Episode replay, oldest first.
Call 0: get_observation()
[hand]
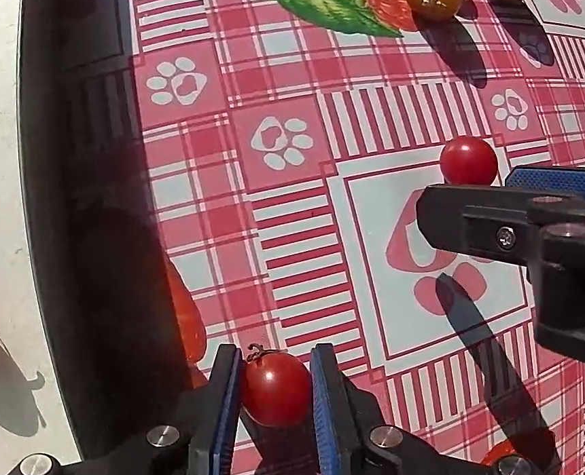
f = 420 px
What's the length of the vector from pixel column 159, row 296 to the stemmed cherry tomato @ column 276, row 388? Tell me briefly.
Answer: The distance is about 4.5 centimeters.
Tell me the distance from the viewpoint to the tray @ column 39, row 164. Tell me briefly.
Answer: The depth is 9.6 centimeters.
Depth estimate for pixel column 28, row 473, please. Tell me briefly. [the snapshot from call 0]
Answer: It's about 5.9 centimeters away.
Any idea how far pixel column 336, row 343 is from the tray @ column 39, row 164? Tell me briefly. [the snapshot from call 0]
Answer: ~10.4 centimeters
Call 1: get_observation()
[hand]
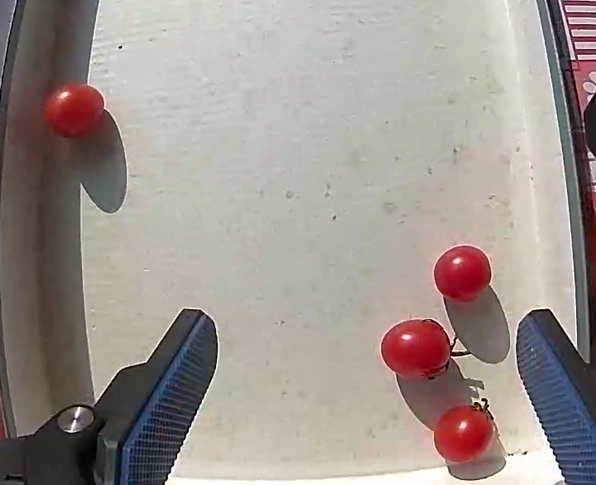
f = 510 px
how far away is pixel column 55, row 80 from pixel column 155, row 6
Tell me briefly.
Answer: Close to 5.5 centimeters.
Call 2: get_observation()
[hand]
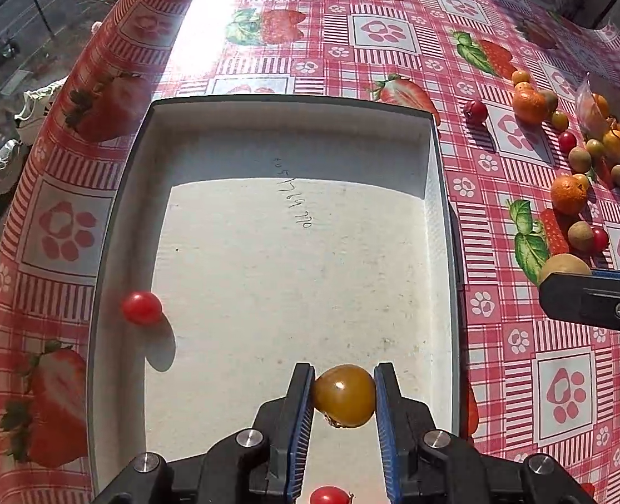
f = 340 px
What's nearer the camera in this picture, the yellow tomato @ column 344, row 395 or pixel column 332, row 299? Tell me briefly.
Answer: The yellow tomato @ column 344, row 395 is nearer the lens.
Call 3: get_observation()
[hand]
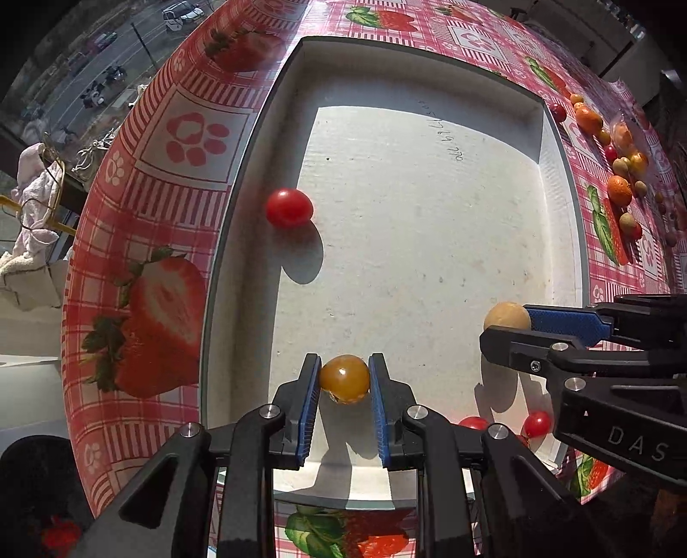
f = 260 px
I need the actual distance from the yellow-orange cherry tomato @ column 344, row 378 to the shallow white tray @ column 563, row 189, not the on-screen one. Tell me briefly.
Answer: Approximately 19.6 centimeters.
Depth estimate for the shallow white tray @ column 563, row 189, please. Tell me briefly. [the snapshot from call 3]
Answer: Roughly 13.4 centimeters.
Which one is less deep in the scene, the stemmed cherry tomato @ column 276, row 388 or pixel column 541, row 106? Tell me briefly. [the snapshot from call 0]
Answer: The stemmed cherry tomato @ column 276, row 388 is closer.
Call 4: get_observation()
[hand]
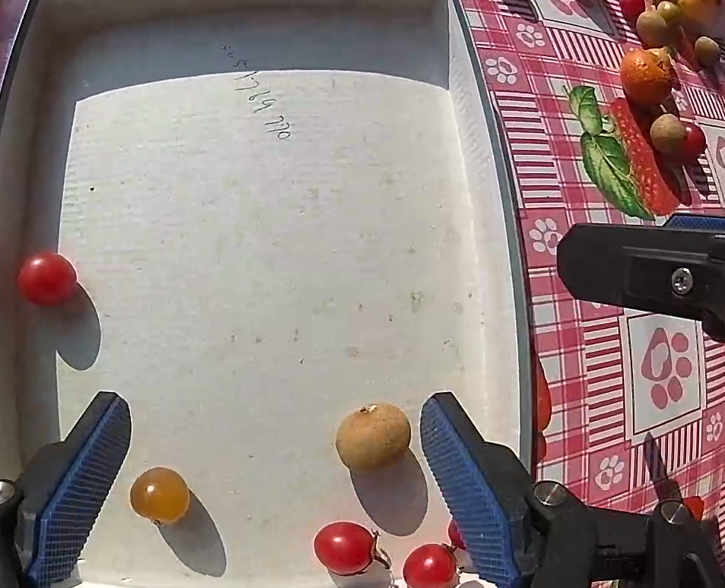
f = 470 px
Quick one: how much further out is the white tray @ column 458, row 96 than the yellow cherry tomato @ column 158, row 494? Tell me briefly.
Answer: The gap is 5.7 centimeters.
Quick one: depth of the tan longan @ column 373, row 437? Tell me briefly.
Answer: It's 16.3 centimeters away.
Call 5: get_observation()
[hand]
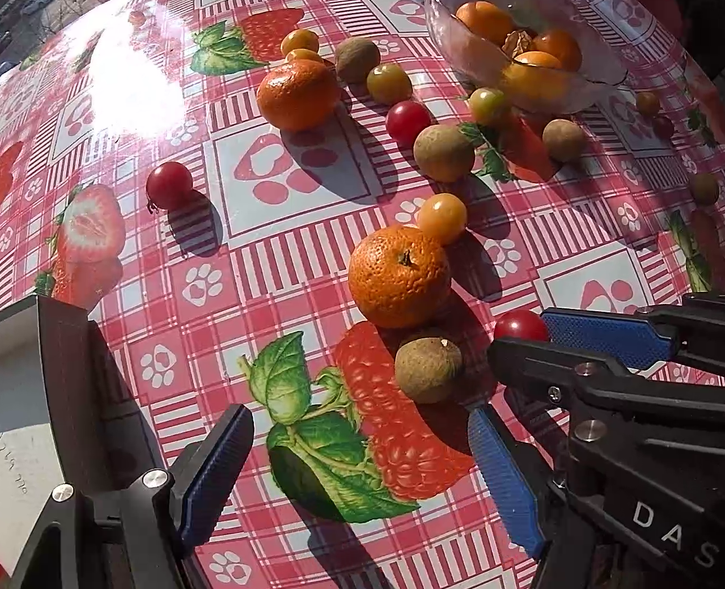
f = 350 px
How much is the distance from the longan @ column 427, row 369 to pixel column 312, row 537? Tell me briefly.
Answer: Somewhere around 8.2 centimeters.
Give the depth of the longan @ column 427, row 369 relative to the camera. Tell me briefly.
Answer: The depth is 11.5 centimeters.
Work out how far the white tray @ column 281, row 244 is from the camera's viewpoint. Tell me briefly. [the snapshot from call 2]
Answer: Maybe 21.9 centimeters.
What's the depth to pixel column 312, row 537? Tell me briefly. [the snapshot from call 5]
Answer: Roughly 11.3 centimeters from the viewpoint.
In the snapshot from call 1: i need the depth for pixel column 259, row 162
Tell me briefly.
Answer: Approximately 19.1 centimeters.
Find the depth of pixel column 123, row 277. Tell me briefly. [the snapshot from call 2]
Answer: Roughly 20.2 centimeters from the viewpoint.
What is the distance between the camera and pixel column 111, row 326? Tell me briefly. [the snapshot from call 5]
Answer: It's 13.2 centimeters away.
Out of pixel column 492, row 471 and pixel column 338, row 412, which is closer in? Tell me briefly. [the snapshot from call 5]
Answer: Pixel column 492, row 471.
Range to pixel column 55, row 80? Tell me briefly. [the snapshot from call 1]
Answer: The camera is 20.0 centimeters from pixel column 55, row 80.
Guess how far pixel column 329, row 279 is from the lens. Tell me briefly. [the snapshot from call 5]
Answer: That's 14.1 centimeters.
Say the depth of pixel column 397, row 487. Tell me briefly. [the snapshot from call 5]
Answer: It's 12.0 centimeters away.
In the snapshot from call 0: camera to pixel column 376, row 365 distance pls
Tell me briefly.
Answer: Maybe 13.3 centimeters.
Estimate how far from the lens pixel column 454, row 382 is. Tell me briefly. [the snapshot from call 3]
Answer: 13.5 centimeters from the camera.
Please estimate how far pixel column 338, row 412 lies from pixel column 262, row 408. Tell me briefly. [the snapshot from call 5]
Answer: Roughly 2.9 centimeters in a straight line.
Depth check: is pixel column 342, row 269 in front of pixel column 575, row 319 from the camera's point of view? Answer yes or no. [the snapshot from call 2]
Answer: No.
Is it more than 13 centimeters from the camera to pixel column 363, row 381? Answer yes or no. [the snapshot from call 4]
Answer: Yes.
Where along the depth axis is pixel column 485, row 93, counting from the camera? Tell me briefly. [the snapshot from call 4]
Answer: Depth: 18.0 centimeters.
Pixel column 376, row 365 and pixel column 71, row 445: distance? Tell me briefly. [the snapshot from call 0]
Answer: About 10.5 centimeters apart.
